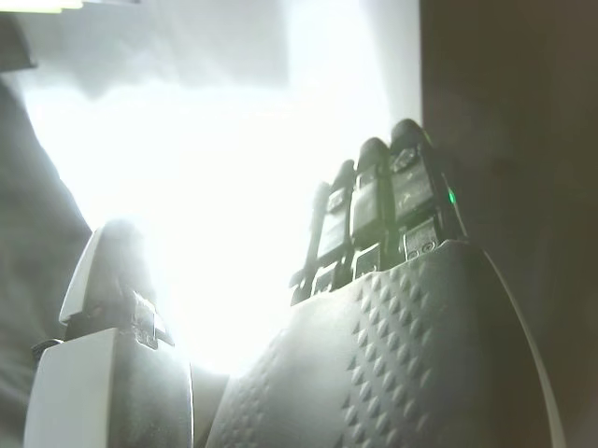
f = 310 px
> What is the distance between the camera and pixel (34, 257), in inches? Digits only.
26.5
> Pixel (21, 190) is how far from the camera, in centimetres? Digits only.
64.2
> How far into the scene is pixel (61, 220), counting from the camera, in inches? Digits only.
27.1
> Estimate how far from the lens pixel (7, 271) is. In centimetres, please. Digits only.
65.1
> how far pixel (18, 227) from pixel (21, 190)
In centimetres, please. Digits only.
7.9
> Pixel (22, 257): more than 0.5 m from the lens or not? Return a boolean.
true
